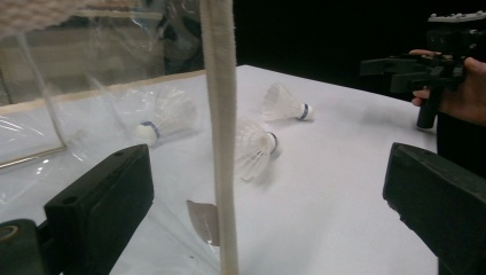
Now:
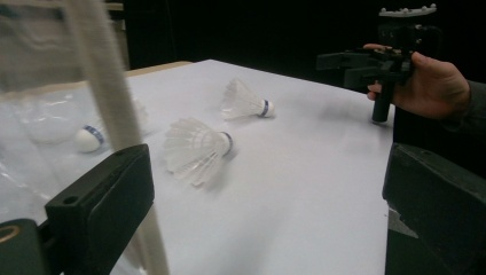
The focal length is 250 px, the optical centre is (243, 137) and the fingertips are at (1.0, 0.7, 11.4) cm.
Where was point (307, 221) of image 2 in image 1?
[355, 219]
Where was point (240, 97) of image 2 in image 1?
[281, 101]
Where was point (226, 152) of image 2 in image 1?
[272, 150]
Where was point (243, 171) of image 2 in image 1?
[288, 169]
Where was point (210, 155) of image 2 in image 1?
[256, 153]
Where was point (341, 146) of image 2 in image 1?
[384, 150]
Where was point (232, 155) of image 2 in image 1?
[276, 154]
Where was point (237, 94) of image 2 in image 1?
[279, 97]
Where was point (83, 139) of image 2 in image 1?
[143, 133]
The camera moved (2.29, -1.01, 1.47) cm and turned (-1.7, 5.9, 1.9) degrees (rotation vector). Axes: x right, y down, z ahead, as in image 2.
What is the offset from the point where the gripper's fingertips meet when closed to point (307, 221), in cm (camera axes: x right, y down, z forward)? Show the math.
In image 1: (355, 219)
Lens distortion: small
Corrected for the turn = (355, 219) rotated by (1.7, -5.9, -1.9) degrees = (327, 205)
Disparity in x = 327 - 307 = 20 px
Pixels from centre = 327 - 243 = 84 px
Depth = (focal length · move right - pixels from centre · move ahead) / disparity = (250 · 2.29 - 84 · 1.47) / 20 = (572.5 - 123.48) / 20 = 449.02 / 20 = 22.5 cm
Right of the camera = (x - centre x) · depth / focal length = (307 - 243) · 22.5 / 250 = 5.8 cm
Down from the camera = (y - centre y) · depth / focal length = (221 - 137) · 22.5 / 250 = 7.6 cm
Offset = (right, down, depth) - fingertips = (5.8, 7.6, 22.5) - (1.0, 0.7, 11.4) = (4.8, 6.9, 11.1) cm
Would the fingertips close on that exact spot? no
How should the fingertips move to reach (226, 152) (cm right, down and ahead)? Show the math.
In image 1: (272, 150)
Lens distortion: small
Corrected for the turn = (272, 150) rotated by (1.7, -5.9, -1.9) degrees = (246, 142)
Disparity in x = 246 - 226 = 20 px
Pixels from centre = 246 - 243 = 3 px
Depth = (focal length · move right - pixels from centre · move ahead) / disparity = (250 · 2.29 - 3 · 1.47) / 20 = (572.5 - 4.41) / 20 = 568.09 / 20 = 28.4 cm
Right of the camera = (x - centre x) · depth / focal length = (226 - 243) · 28.4 / 250 = -1.9 cm
Down from the camera = (y - centre y) · depth / focal length = (152 - 137) · 28.4 / 250 = 1.7 cm
Offset = (right, down, depth) - fingertips = (-1.9, 1.7, 28.4) - (1.0, 0.7, 11.4) = (-2.9, 1.0, 17.0) cm
Would the fingertips close on that exact spot? no
